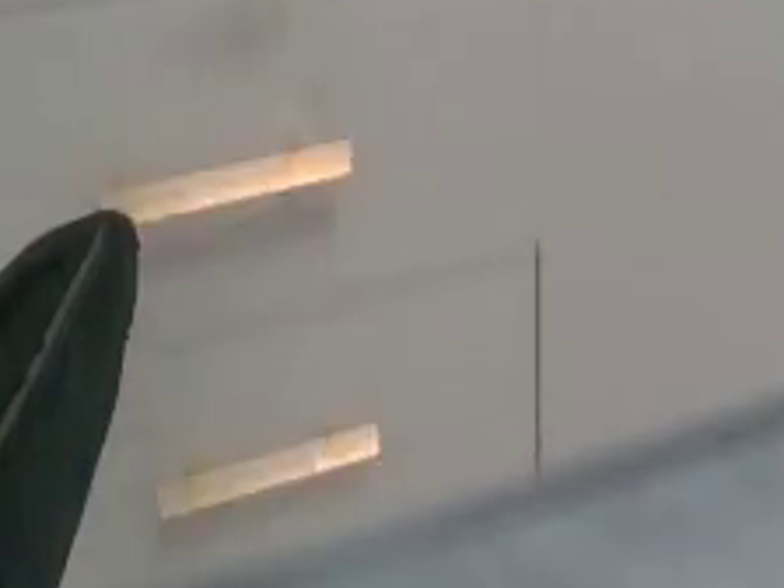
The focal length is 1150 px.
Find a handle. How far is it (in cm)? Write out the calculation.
Location: (341, 449)
Edges: (160, 505), (378, 439)
Apparent size = sqrt((378 - 160)^2 + (505 - 439)^2) = 228 px
Physical size: about 14.6 cm
Depth = focal length * physical size / apparent size = 1150 * 14.6 / 228 = 73.6 cm
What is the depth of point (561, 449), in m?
0.869
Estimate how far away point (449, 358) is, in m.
0.767
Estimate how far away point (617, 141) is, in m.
0.722
